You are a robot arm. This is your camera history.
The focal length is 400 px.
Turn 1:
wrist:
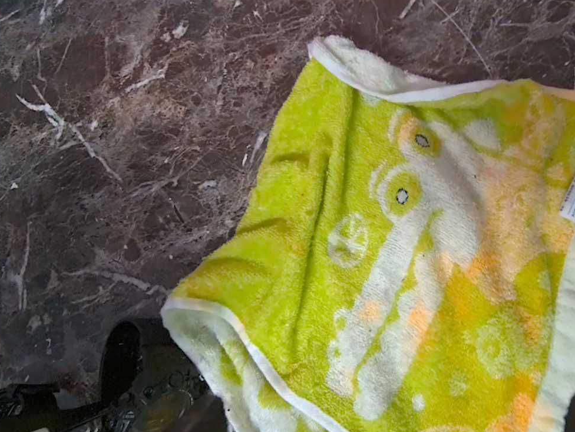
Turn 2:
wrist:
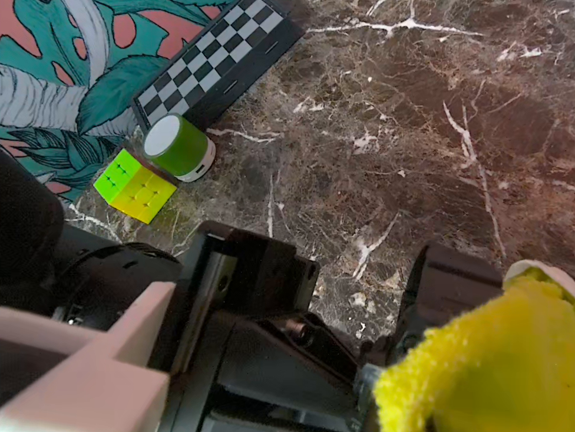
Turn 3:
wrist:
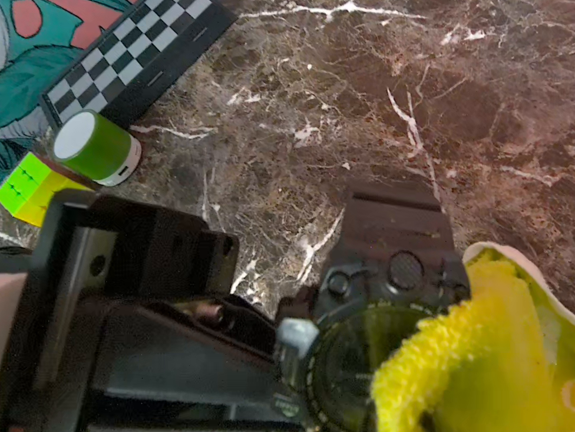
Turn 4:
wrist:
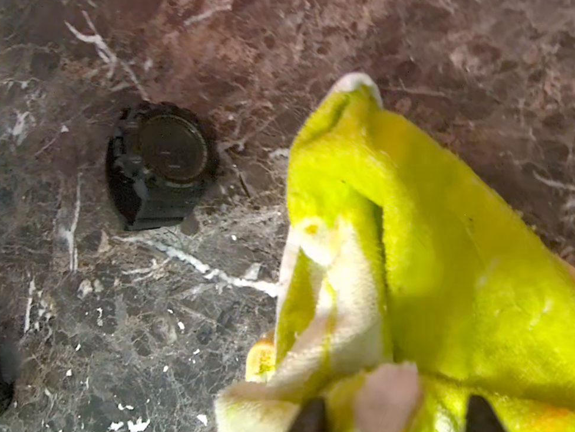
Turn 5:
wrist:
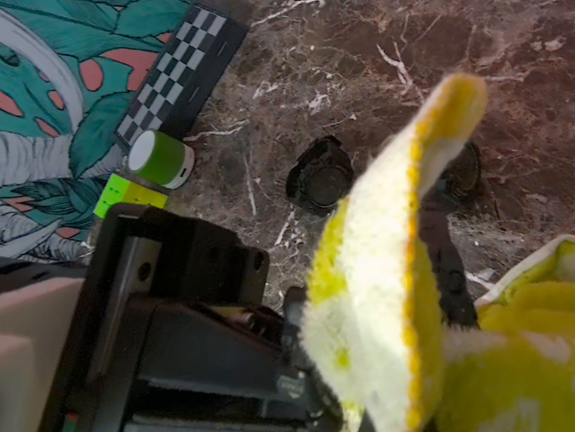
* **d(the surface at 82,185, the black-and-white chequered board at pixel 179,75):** 0.268 meters
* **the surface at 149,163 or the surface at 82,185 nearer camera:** the surface at 149,163
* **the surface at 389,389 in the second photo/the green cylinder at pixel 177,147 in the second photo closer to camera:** the surface at 389,389 in the second photo
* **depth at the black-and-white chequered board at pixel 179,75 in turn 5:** 0.628 meters
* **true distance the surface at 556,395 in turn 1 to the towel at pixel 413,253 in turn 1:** 0.103 meters
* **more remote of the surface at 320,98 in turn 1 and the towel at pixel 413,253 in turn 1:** the surface at 320,98 in turn 1
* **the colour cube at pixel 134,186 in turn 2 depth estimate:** 0.534 meters
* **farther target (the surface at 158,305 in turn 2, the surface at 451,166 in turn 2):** the surface at 451,166 in turn 2
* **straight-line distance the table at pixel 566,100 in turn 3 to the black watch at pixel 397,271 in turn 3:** 0.292 meters
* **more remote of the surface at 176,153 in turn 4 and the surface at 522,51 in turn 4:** the surface at 176,153 in turn 4
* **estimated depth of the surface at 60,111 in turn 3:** 0.563 meters
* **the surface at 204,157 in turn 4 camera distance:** 0.263 meters
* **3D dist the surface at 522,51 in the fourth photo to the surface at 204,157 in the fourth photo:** 0.190 meters
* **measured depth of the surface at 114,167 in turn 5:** 0.796 meters
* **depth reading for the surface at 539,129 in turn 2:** 0.311 meters
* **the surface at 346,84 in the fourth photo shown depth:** 0.174 meters
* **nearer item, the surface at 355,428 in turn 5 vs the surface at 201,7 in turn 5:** the surface at 355,428 in turn 5
